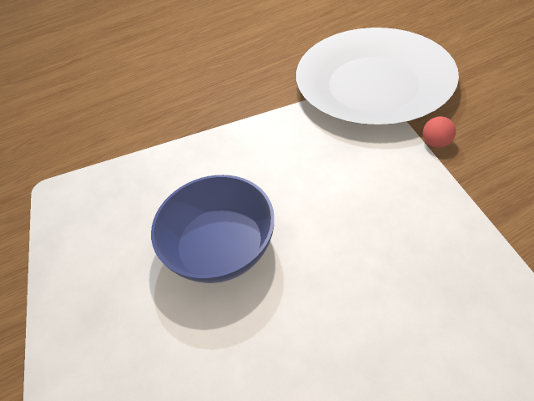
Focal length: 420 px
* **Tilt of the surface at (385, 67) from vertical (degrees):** 90
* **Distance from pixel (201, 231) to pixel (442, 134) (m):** 0.27
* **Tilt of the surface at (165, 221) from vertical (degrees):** 18
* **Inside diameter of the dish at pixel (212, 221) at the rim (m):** 0.11
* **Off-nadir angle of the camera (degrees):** 38
